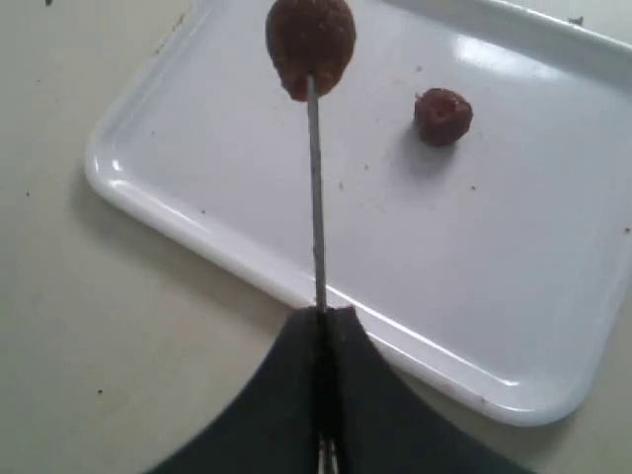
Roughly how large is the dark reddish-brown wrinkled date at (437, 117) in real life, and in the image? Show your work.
Physical span ~ 2.6 cm
Edges: (415, 117), (472, 117)
Span in the image = 472 - 415 = 57 px
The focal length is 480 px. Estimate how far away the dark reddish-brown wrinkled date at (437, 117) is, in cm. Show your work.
Distance = focal length * physical span / span in the image = 480 * 2.6 / 57 = 21.9 cm
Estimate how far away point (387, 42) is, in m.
0.271
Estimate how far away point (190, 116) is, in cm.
26.7
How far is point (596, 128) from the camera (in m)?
0.241
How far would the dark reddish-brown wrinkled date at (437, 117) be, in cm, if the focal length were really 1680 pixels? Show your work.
Distance = focal length * physical span / span in the image = 1680 * 2.6 / 57 = 76.6 cm
